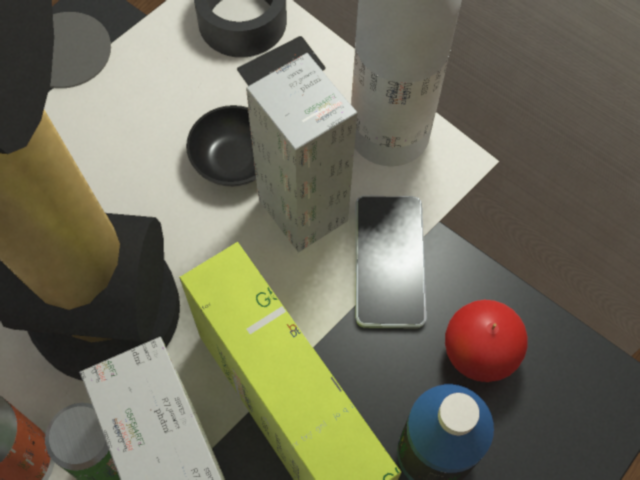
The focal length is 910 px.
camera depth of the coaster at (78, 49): 1.018 meters
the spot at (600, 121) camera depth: 1.216 meters
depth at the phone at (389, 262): 0.910 meters
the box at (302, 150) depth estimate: 0.743 meters
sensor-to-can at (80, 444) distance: 0.707 meters
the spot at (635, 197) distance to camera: 1.289 meters
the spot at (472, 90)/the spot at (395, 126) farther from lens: the spot at (472, 90)
